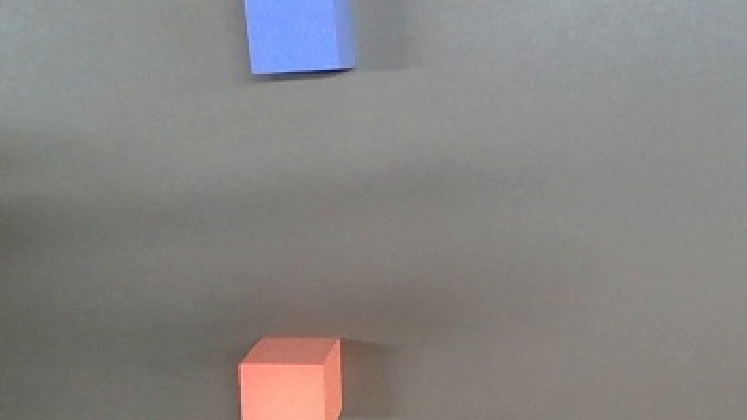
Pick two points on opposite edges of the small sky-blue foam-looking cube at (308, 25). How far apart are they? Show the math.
Real span ≈ 6.8 cm
Edge pixels: (247, 29), (350, 23)
Span in the image = √((350 − 247)² + (29 − 23)²) = 103 px
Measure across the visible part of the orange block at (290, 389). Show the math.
Real span ≈ 7.1 cm
Edge pixels: (241, 389), (340, 389)
Span in the image = 340 − 241 = 99 px
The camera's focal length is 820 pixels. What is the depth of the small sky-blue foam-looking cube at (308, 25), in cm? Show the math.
Depth = focal length × real span / span in the image = 820 × 6.8 / 103 = 54.1 cm
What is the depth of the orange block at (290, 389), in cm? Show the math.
Depth = focal length × real span / span in the image = 820 × 7.1 / 99 = 58.8 cm
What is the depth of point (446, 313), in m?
0.637
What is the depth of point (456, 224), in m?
0.623
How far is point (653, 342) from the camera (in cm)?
63.7
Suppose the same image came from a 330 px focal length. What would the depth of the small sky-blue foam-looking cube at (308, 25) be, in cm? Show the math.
Depth = focal length × real span / span in the image = 330 × 6.8 / 103 = 21.8 cm
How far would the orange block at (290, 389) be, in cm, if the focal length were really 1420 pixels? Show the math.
Depth = focal length × real span / span in the image = 1420 × 7.1 / 99 = 101.8 cm
